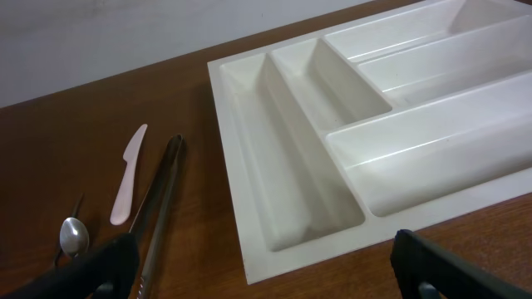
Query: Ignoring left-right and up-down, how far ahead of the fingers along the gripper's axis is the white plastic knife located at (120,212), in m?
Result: ~0.161 metres.
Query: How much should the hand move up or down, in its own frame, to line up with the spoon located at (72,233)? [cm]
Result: Down by 11.5 centimetres.
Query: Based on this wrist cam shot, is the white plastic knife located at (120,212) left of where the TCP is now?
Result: Yes.
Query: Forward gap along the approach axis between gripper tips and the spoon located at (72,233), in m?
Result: ~0.126 metres.
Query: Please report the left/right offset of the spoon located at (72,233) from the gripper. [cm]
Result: Left by 18.9 centimetres.
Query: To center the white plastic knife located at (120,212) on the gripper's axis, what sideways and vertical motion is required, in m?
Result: Left by 0.159 metres, then down by 0.117 metres.
